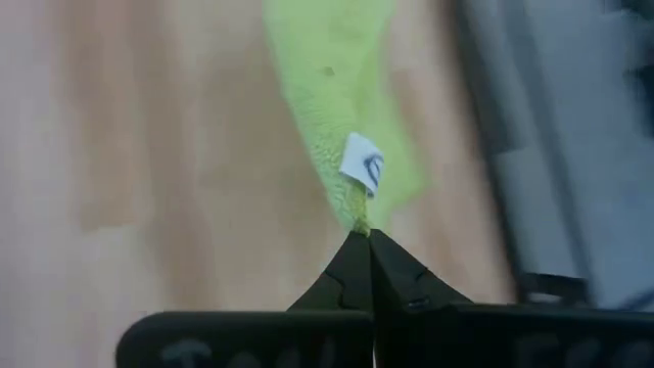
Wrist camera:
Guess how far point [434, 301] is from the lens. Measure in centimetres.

Roughly 6.1cm.

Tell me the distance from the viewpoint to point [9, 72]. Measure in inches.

Roughly 9.9in.

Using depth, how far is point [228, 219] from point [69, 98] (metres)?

Roughly 0.158m.

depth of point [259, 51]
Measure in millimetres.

Roughly 329mm.

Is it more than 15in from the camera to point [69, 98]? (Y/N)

N.

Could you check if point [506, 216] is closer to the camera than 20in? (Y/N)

Y.

